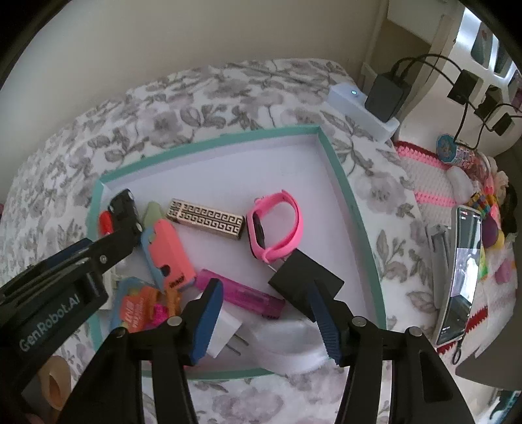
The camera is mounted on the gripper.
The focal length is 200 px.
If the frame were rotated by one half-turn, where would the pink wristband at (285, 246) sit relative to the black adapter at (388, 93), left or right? right
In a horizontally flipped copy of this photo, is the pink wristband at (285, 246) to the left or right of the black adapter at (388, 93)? right
